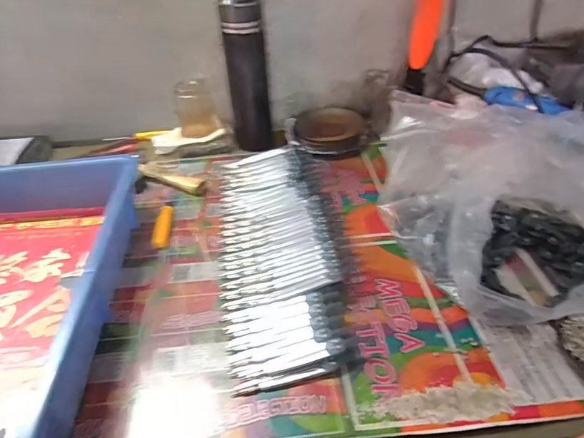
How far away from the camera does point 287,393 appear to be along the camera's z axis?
350 mm

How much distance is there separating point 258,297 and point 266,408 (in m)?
0.112

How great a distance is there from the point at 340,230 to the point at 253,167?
19.0 centimetres

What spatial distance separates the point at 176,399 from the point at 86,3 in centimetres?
63.1

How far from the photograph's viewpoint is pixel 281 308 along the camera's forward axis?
40.8 cm

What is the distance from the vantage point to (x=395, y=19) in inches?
25.26

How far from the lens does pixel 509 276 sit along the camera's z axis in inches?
17.57

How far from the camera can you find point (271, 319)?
40.0cm

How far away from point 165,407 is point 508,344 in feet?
1.029

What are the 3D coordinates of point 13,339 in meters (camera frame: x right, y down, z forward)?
(-0.272, 0.118, 0.399)

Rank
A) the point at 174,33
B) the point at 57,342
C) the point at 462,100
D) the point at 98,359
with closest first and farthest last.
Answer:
the point at 57,342 → the point at 98,359 → the point at 174,33 → the point at 462,100

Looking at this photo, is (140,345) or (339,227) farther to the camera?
(339,227)

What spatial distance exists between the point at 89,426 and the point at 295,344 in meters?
0.182

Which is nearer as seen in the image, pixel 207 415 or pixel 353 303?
pixel 207 415

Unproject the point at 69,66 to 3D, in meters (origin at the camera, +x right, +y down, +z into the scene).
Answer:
(-0.378, -0.259, 0.693)

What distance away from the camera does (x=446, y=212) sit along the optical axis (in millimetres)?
453

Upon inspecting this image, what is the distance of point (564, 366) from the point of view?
354 mm

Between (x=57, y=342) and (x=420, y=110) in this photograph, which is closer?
(x=57, y=342)

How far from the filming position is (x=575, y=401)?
333 mm

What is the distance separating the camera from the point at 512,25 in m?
0.695

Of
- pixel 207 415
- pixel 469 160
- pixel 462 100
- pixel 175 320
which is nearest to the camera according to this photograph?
pixel 207 415

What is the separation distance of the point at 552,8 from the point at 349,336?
641 mm

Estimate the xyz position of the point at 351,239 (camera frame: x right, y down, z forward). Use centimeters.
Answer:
(7.5, 2.5, 51.1)
